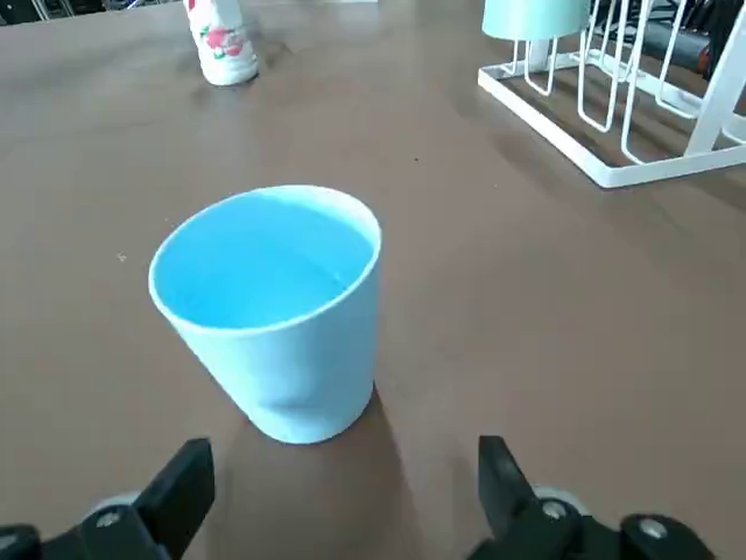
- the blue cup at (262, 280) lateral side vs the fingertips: Left
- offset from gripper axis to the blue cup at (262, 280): 4 centimeters to the left; 5 centimeters up
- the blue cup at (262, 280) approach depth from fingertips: 5 centimeters
